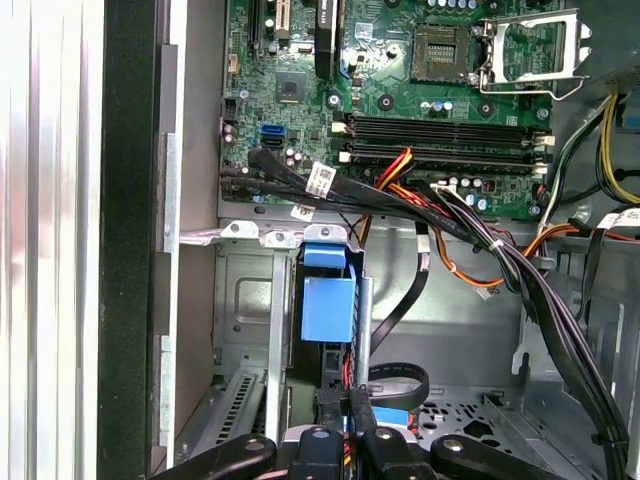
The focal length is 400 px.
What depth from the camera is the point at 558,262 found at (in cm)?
27.6

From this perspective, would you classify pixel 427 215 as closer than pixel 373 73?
Yes

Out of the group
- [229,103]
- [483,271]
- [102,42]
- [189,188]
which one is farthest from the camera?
[483,271]

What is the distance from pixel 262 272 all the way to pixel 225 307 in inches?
1.59

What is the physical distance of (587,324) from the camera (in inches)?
9.56

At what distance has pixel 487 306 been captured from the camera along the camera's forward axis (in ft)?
1.05

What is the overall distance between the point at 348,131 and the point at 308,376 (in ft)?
0.59

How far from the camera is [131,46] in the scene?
138 mm

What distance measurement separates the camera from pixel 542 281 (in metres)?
0.23

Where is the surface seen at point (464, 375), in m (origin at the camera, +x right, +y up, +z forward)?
(0.121, -0.108, 0.326)

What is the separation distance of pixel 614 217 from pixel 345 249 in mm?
175

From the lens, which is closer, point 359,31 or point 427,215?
point 427,215

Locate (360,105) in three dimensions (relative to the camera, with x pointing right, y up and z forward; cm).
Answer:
(3.1, 10.3, 29.3)

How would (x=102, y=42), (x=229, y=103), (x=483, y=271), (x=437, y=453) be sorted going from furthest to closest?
(x=483, y=271)
(x=229, y=103)
(x=102, y=42)
(x=437, y=453)

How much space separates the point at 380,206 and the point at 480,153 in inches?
4.33

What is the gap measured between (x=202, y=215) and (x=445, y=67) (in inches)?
8.08

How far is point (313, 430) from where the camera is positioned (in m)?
0.11

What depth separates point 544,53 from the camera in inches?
11.28

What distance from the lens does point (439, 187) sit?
0.28 metres

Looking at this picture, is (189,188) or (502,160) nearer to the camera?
(189,188)

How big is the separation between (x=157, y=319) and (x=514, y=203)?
0.27m

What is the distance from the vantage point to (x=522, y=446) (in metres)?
0.25

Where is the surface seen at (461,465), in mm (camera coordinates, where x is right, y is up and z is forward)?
(36, -56, 100)
